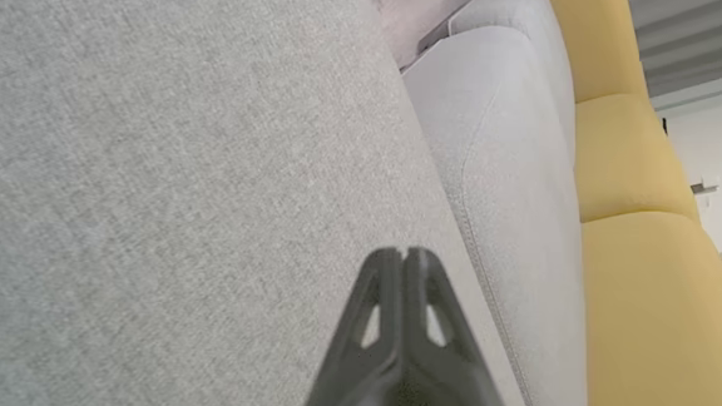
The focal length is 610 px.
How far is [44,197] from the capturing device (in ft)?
0.49

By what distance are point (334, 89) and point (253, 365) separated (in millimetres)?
153

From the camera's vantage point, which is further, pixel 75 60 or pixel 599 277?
pixel 599 277

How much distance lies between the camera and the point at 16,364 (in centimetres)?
13.4

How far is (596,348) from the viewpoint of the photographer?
3.853 feet

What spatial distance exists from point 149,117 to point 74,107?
2.5 cm

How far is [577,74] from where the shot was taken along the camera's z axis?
269.9cm

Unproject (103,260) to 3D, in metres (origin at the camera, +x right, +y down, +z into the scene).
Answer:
(-0.065, 0.014, 0.158)

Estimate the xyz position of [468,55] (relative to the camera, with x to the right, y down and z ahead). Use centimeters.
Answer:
(20.7, -28.4, 117.3)

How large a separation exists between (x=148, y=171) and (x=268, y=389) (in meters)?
0.08

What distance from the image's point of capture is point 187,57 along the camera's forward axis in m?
0.20

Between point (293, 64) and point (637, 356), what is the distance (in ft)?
3.49

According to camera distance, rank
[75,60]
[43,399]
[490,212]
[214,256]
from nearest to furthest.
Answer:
[43,399], [75,60], [214,256], [490,212]

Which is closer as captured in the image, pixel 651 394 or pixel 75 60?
pixel 75 60

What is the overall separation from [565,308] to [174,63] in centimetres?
81.9

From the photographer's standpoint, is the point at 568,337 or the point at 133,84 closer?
the point at 133,84

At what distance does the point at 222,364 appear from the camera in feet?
0.61

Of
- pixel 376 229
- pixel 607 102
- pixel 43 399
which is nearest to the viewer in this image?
pixel 43 399

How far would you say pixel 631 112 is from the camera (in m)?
2.37

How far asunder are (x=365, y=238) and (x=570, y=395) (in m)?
0.65

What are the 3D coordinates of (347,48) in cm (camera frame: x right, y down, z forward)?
(-0.7, -8.4, 33.7)

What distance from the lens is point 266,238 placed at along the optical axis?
219 mm

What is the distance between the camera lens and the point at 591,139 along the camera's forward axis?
224.2 centimetres
